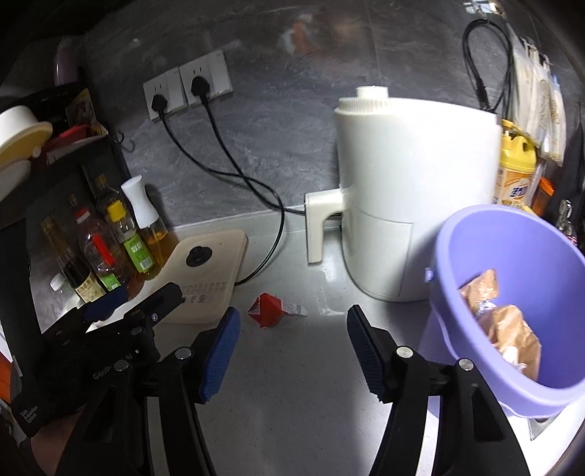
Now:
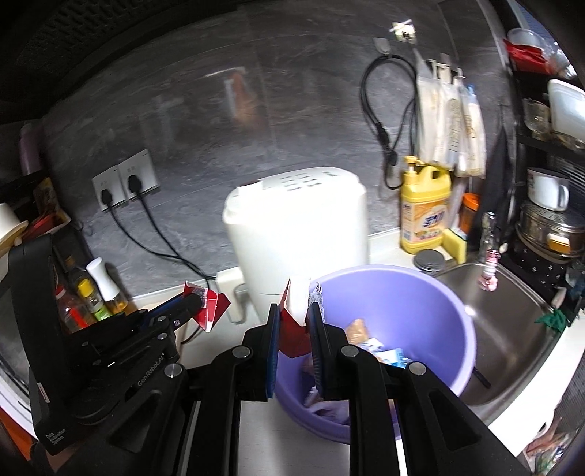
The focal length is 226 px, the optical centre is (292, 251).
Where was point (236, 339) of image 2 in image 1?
[310, 284]
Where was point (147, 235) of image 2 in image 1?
[207, 149]
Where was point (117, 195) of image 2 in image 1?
[175, 100]
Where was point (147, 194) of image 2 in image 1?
[215, 100]
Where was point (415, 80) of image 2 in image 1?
[511, 52]
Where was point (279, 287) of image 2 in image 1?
[411, 214]
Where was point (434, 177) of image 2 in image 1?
[524, 148]
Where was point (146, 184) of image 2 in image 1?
[216, 88]
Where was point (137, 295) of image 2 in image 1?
[181, 224]
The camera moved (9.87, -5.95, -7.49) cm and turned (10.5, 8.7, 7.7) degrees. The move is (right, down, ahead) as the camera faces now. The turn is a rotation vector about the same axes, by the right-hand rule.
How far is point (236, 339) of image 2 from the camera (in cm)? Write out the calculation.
Match in image 1: (310, 284)
Lens distortion: too large to triangulate
Estimated depth ≈ 41.3 cm
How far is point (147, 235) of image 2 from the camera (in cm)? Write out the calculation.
Match in image 1: (207, 149)
Lens distortion: too large to triangulate
Estimated depth ≈ 45.0 cm
